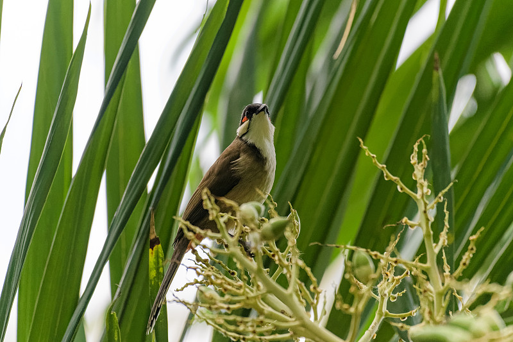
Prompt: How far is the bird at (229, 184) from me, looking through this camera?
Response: About 62.1 centimetres.

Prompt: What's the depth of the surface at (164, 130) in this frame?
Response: About 42.6 centimetres.

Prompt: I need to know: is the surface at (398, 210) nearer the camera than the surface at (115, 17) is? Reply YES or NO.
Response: YES.

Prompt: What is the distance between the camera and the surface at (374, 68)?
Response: About 46.2 centimetres.

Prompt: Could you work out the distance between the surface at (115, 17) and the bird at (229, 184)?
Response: About 15.6 centimetres.

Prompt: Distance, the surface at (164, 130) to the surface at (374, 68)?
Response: About 12.6 centimetres.

